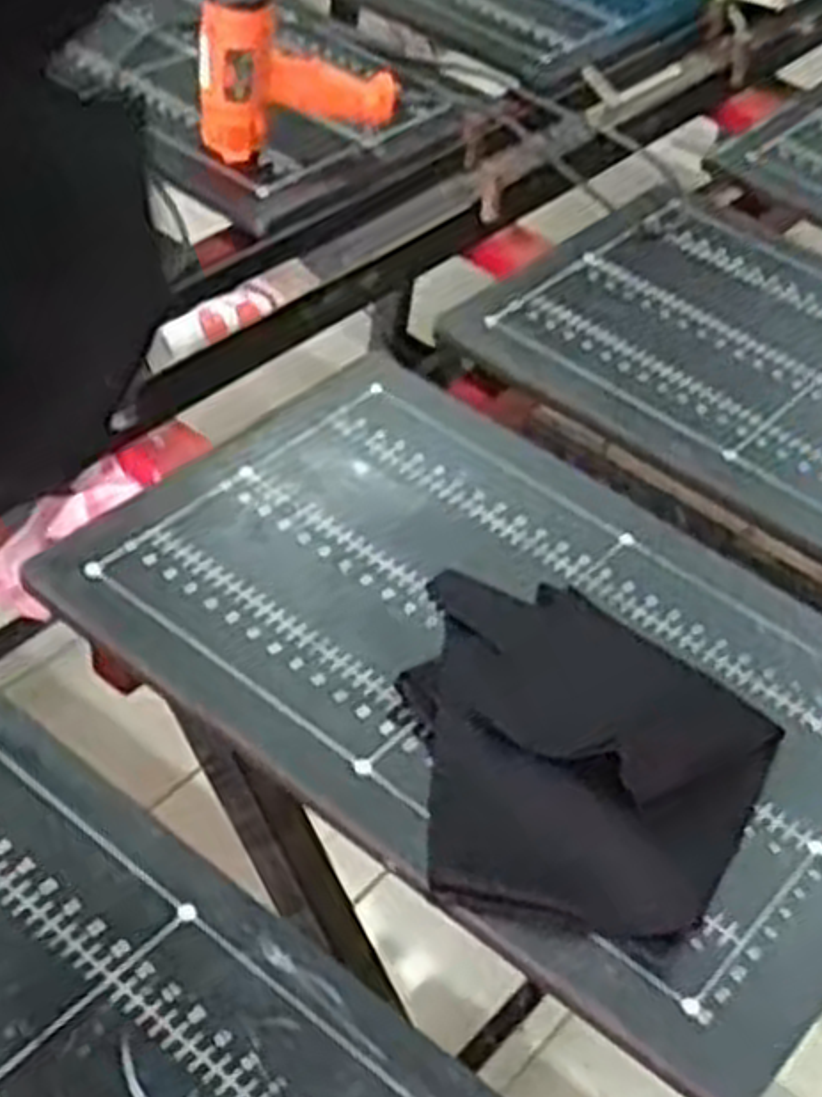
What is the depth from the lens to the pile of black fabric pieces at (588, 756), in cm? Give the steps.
Opposite edges: (395, 685), (759, 799)
True size parallel to the image plane ≈ 24.9 cm
Apparent size = √((759 − 395)² + (799 − 685)²) = 381 px
Focal length ≈ 1380 px
Depth = focal length × true size / apparent size = 1380 × 24.9 / 381 = 90.2 cm
